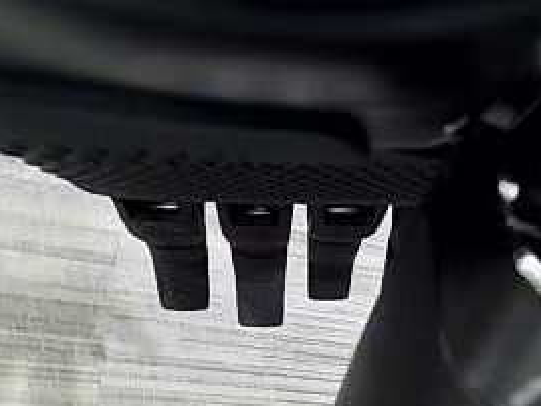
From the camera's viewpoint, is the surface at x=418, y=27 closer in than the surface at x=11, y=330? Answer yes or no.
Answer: yes
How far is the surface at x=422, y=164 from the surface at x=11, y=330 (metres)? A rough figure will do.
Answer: Somewhere around 0.57 m.
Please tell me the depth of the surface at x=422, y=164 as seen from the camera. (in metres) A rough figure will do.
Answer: Around 0.08 m.
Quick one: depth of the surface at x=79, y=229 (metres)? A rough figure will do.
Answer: The surface at x=79, y=229 sits about 0.62 m away.
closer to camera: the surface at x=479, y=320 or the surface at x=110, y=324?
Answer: The surface at x=479, y=320 is closer to the camera.
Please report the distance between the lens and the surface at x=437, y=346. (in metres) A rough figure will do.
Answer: Looks like 0.07 m.
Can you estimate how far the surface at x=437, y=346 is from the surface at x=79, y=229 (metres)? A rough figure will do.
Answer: Close to 0.59 m.
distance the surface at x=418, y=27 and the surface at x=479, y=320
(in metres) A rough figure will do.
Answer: I get 0.03 m.
